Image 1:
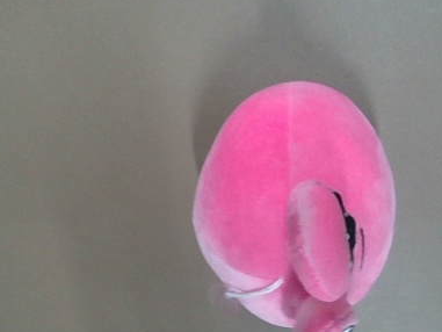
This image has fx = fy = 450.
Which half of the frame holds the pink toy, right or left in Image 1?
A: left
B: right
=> B
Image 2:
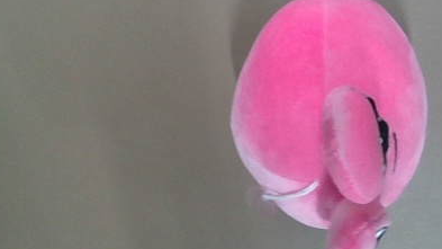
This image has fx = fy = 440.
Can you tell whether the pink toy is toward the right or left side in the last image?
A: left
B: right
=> B
